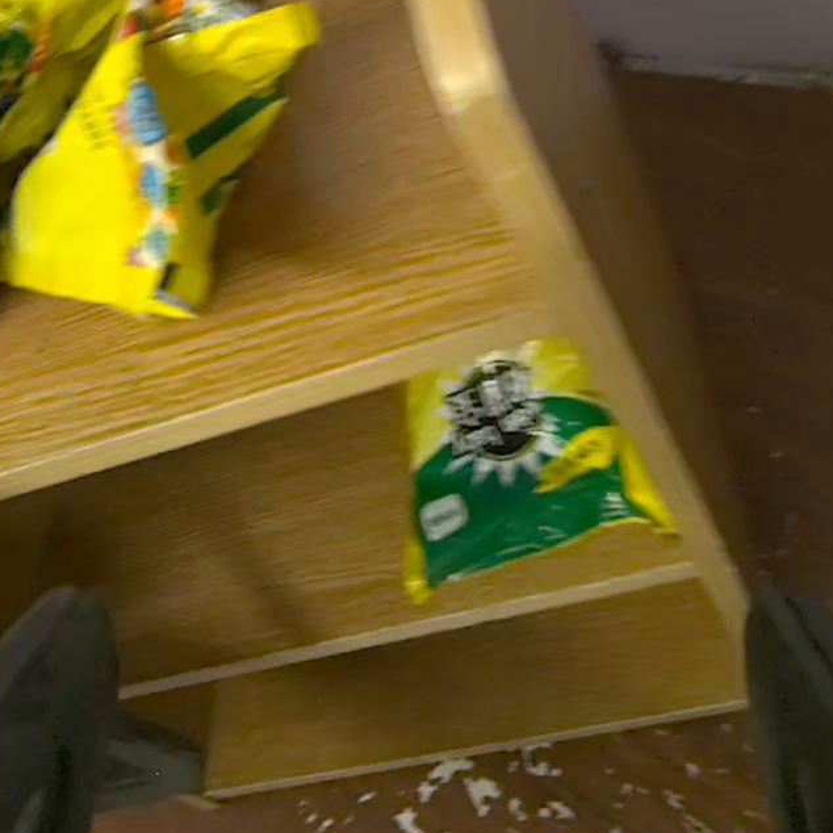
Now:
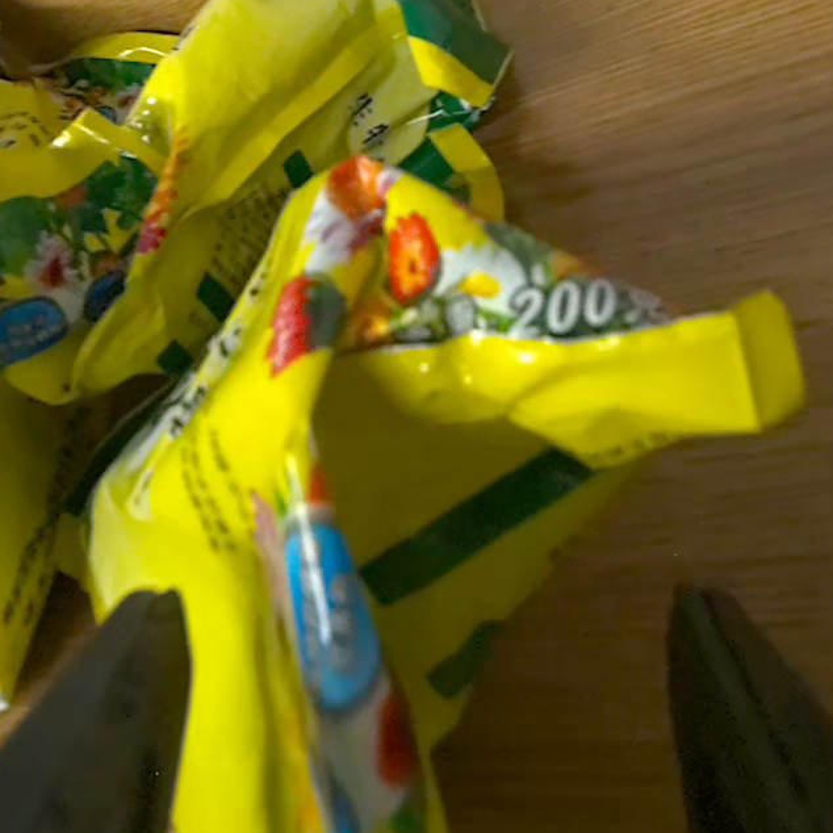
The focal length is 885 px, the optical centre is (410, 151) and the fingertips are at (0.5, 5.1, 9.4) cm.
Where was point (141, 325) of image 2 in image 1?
[33, 115]
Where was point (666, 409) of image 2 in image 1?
[276, 43]
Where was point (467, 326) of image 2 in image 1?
[198, 24]
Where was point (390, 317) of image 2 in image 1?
[167, 23]
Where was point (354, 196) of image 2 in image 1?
out of view
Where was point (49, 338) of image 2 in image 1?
out of view
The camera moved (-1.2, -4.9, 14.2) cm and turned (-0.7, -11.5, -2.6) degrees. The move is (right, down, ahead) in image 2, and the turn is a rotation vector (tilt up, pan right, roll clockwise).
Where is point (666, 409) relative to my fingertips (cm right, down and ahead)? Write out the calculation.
In image 1: (276, 43)
Lens distortion: small, but non-square pixels can throw off triangulation
Depth by eye ≈ 7.8 cm
Right of the camera ≈ 2.3 cm
Down from the camera ≈ 2.1 cm
Offset = (right, down, depth) − fingertips = (2.3, 2.1, 7.8) − (0.5, 5.1, 9.4) = (1.8, -3.0, -1.6) cm
Between the fingers? no
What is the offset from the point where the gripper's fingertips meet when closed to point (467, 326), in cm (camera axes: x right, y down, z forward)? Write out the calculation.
In image 1: (198, 24)
Lens distortion: small, but non-square pixels can throw off triangulation
Depth by eye ≈ 8.2 cm
Right of the camera = (x − centre x) × depth / focal length = (467 − 410) × 8.2 / 885 = 0.5 cm
Down from the camera = (y − centre y) × depth / focal length = (326 − 151) × 8.2 / 885 = 1.6 cm
Offset = (right, down, depth) − fingertips = (0.5, 1.6, 8.2) − (0.5, 5.1, 9.4) = (0.0, -3.5, -1.2) cm
Between the fingers? no
